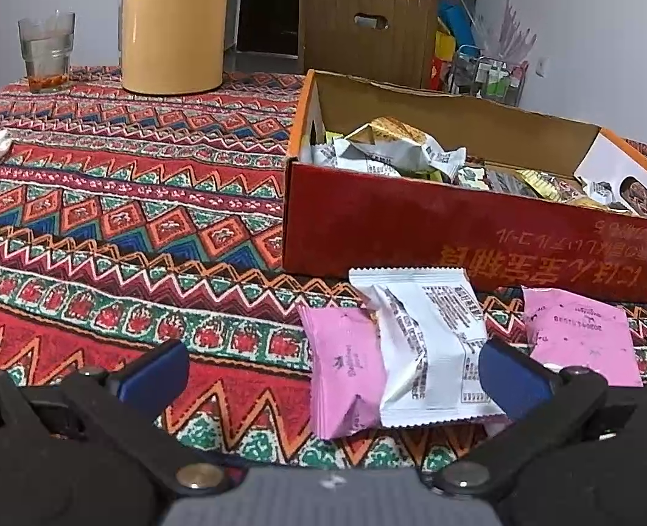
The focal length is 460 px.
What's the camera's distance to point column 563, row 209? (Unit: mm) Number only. 227
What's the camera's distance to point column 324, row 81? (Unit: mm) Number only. 406
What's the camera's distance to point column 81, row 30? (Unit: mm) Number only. 2291
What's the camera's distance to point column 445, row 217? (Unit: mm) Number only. 233
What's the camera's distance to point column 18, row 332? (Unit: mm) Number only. 191
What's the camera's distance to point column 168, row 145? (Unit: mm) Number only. 392
